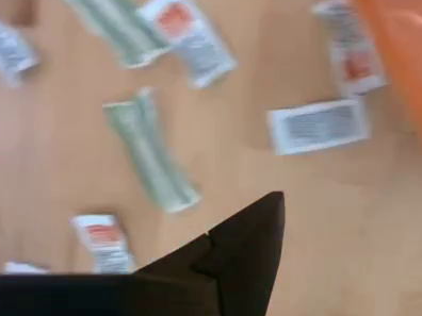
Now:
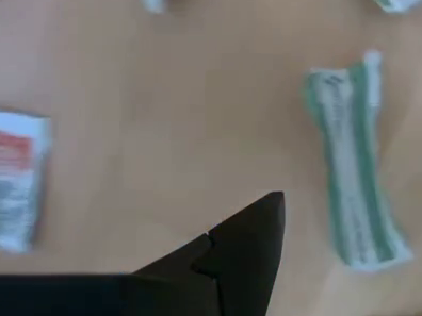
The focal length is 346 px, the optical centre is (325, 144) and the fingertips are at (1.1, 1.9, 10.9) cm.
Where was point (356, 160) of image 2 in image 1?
[151, 149]
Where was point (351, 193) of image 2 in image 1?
[154, 168]
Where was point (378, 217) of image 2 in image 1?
[175, 180]
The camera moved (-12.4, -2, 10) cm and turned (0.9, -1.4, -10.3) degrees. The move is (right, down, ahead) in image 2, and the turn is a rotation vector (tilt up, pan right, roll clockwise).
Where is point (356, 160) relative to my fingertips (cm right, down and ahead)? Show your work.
Match in image 1: (151, 149)
Lens distortion: small
With the camera's turn undone = (151, 149) rotated by (-0.9, 1.4, 10.3) degrees = (163, 124)
Disparity in x = 163 − 356 = -193 px
Pixels from centre = 163 − 325 = -162 px
Depth = (focal length × move right − pixels from centre × move ahead) / disparity = (346 × (-12.4) − (-162) × 10) / (-193) = (-4290.4 − (-1620)) / (-193) = -2670.4 / (-193) = 13.8 cm
Right of the camera = (x − centre x) × depth / focal length = (356 − 325) × 13.8 / 346 = 1.2 cm
Down from the camera = (y − centre y) × depth / focal length = (160 − 144) × 13.8 / 346 = 0.6 cm
Offset = (right, down, depth) − fingertips = (1.2, 0.6, 13.8) − (1.1, 1.9, 10.9) = (0.1, -1.3, 2.9) cm
Between the fingers? no
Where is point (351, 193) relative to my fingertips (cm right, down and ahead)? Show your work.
Match in image 1: (154, 168)
Lens distortion: small
With the camera's turn undone = (154, 168) rotated by (-0.9, 1.4, 10.3) degrees = (162, 143)
Disparity in x = 162 − 351 = -189 px
Pixels from centre = 162 − 325 = -163 px
Depth = (focal length × move right − pixels from centre × move ahead) / disparity = (346 × (-12.4) − (-163) × 10) / (-189) = (-4290.4 − (-1630)) / (-189) = -2660.4 / (-189) = 14.1 cm
Right of the camera = (x − centre x) × depth / focal length = (351 − 325) × 14.1 / 346 = 1.1 cm
Down from the camera = (y − centre y) × depth / focal length = (193 − 144) × 14.1 / 346 = 2.0 cm
Offset = (right, down, depth) − fingertips = (1.1, 2.0, 14.1) − (1.1, 1.9, 10.9) = (0.0, 0.1, 3.2) cm
Between the fingers? no
